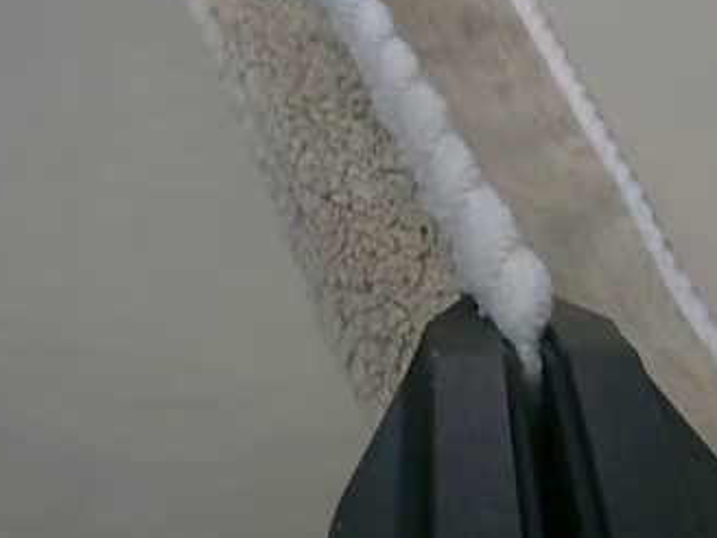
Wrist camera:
Comparing pixel (460, 392) with pixel (366, 92), the object at greater depth is pixel (366, 92).
Pixel (420, 173) sits 10.3 cm from the camera.
The Euclidean distance from pixel (667, 497) to pixel (374, 134) measures 6.8 cm.
The direct distance between pixel (366, 92) and pixel (547, 449) works out to 6.2 cm.
The image puts pixel (680, 427) at a depth of 7.1 cm.
The distance between the camera and pixel (374, 134) comes out to 11.8 cm.
Measured from the camera, pixel (547, 449) is 7.3 cm away.
